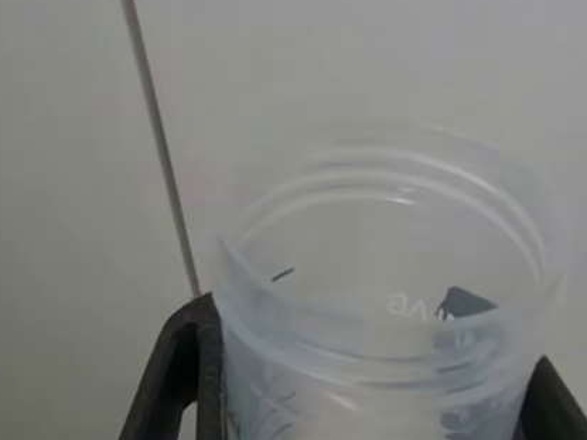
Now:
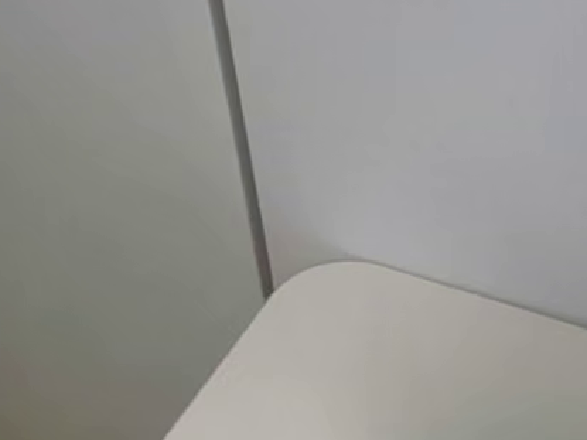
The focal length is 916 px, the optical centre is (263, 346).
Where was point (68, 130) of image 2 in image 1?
[85, 338]
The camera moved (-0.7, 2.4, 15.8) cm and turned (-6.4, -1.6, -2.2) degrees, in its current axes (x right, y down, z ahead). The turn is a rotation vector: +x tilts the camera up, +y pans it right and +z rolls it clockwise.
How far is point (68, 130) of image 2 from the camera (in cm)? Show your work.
Match in image 1: (85, 338)
Lens distortion: small
Without the rotation = (85, 338) rotated by (6.4, 1.6, 2.2) degrees = (113, 229)
Parallax in y = 229 - 130 = 99 px
Pixels from centre = 229 - 346 = -117 px
Depth = (focal length · move down - pixels from centre · move ahead) / parallax = (916 · 2.4 - (-117) · 15.8) / 99 = (2198.4 - (-1848.6)) / 99 = 4047 / 99 = 40.9 cm
